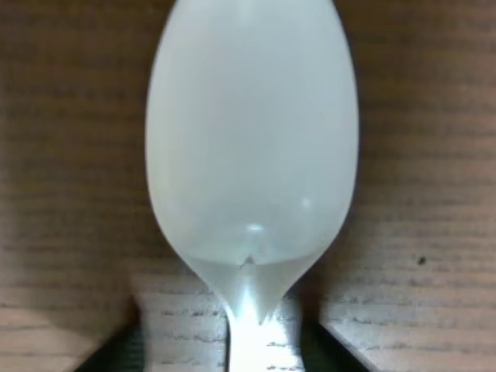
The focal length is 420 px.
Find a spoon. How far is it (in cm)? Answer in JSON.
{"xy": [253, 111], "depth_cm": 6.8}
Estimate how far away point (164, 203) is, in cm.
7.5
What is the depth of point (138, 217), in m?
0.083
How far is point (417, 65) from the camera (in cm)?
7.2
